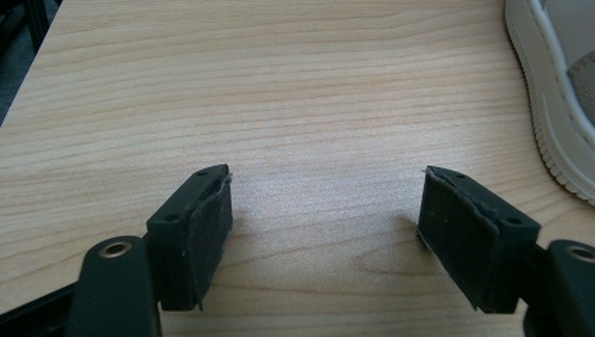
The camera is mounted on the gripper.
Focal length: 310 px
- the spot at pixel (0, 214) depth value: 10.9 centimeters.
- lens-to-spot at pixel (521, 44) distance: 14.6 centimeters.
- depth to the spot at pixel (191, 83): 14.0 centimeters.
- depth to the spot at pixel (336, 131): 12.7 centimeters.
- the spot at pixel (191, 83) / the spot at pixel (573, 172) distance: 15.8 centimeters.
